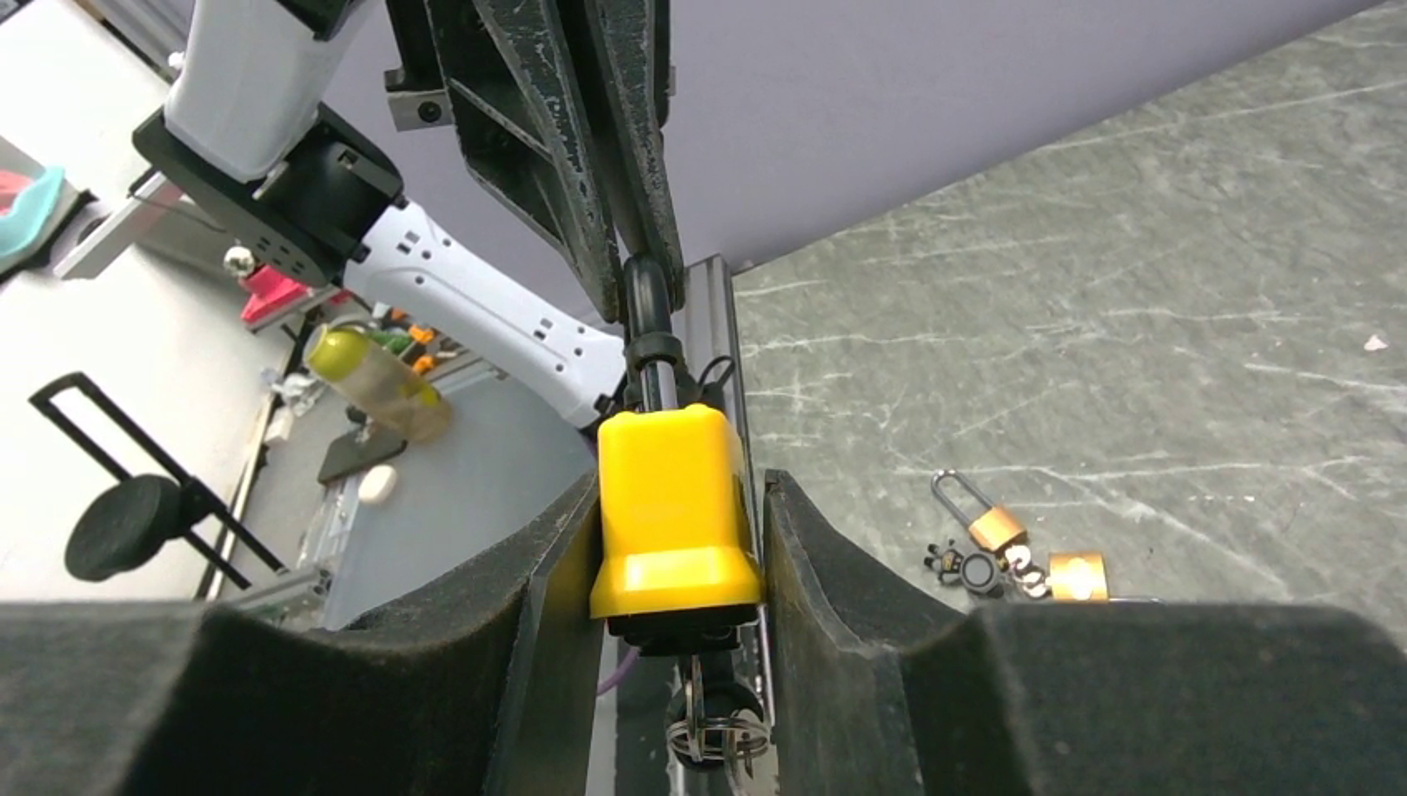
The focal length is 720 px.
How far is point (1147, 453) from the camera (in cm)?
48.1
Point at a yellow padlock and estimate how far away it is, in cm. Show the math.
Location: (672, 508)
Endpoints: (676, 410), (676, 654)
Apparent span = 654 - 410 = 244 px
True span: about 4.2 cm
Distance from the camera = focal length * true span / apparent span = 720 * 4.2 / 244 = 12.4 cm
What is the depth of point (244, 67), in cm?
33.7
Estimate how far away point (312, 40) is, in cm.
30.7
